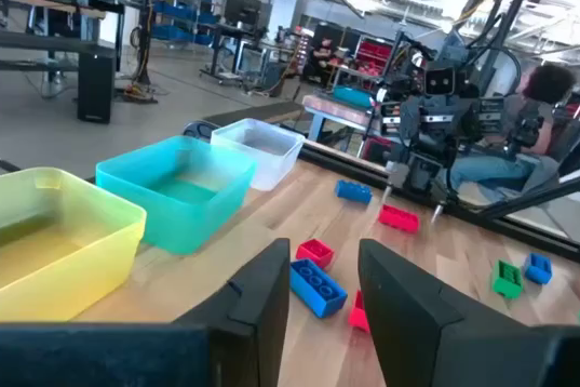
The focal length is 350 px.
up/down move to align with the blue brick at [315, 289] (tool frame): Down by 14.7 cm
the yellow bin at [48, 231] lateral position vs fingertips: Left by 25.2 cm
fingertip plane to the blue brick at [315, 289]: 19.4 cm
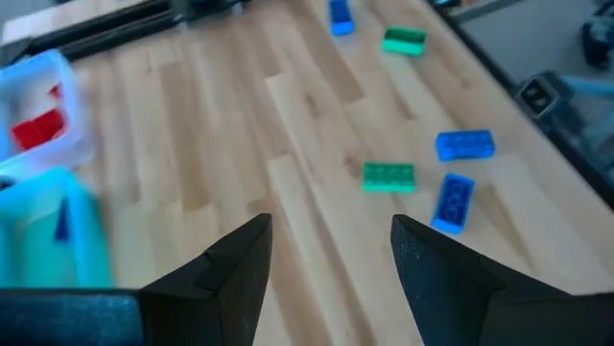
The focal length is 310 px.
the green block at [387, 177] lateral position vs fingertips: Right by 8.5 cm
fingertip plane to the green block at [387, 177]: 26.6 cm
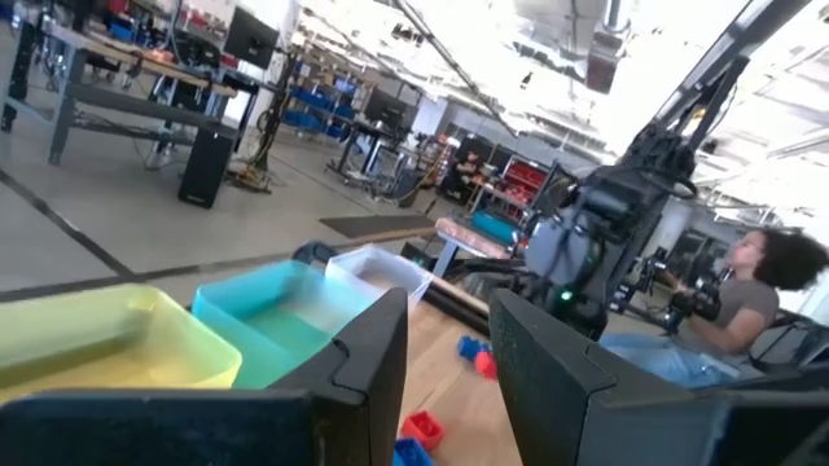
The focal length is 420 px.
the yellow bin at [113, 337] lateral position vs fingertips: Left by 26.2 cm
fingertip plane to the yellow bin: 19.7 cm
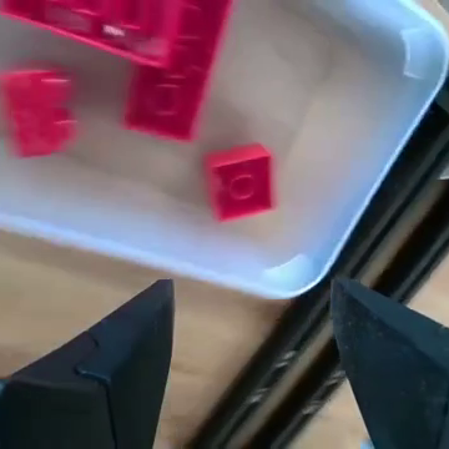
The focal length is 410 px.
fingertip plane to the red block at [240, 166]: 10.5 cm
